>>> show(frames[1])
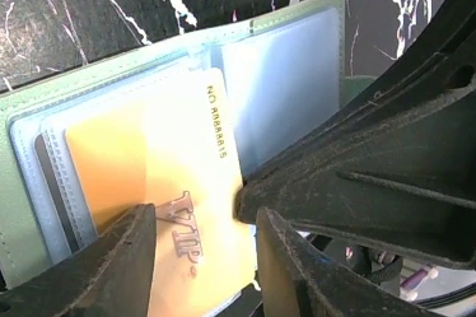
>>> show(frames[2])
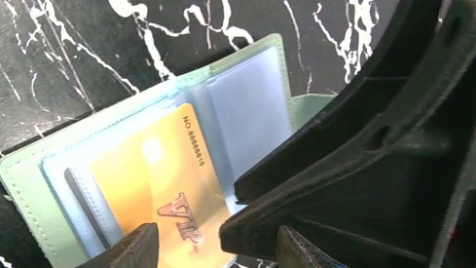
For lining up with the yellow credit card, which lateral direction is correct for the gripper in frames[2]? left
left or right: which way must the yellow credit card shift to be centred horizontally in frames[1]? right
